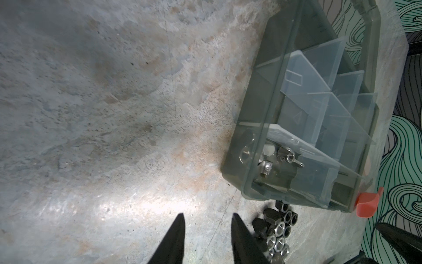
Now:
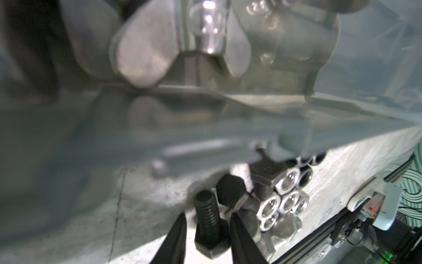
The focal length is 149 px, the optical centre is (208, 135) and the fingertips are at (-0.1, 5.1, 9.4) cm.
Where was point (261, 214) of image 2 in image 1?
[268, 244]
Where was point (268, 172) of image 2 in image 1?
[274, 217]
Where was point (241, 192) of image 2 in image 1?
[264, 223]
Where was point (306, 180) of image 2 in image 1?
[288, 233]
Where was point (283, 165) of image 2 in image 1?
[279, 216]
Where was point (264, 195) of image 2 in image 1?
[270, 232]
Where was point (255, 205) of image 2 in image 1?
[266, 237]
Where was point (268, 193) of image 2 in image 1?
[271, 232]
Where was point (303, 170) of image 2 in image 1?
[286, 225]
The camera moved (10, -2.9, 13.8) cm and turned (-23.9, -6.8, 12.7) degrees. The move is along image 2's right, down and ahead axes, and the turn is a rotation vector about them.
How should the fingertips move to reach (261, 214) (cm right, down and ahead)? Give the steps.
Same point in image 1: (268, 244)
Lens distortion: small, but non-square pixels can throw off triangulation
Depth by eye ≈ 11.4 cm
Right of the camera ≈ 4.1 cm
Down from the camera ≈ 5.7 cm
From the fingertips = (right, down, depth) - fingertips = (4.1, 5.7, 11.4) - (-0.1, 5.1, 9.4) = (4.2, 0.6, 2.0) cm
Between the fingers? maybe
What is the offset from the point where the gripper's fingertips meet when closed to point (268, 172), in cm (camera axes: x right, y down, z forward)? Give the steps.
Same point in image 1: (274, 217)
Lens distortion: small, but non-square pixels can throw off triangulation
Depth by eye ≈ 8.9 cm
Right of the camera = (x - centre x) × depth / focal length = (268 - 208) × 8.9 / 149 = 3.6 cm
Down from the camera = (y - centre y) × depth / focal length = (172 - 135) × 8.9 / 149 = 2.2 cm
From the fingertips = (right, down, depth) - fingertips = (3.6, 2.2, 8.9) - (-0.1, 5.1, 9.4) = (3.7, -2.9, -0.5) cm
Between the fingers? no
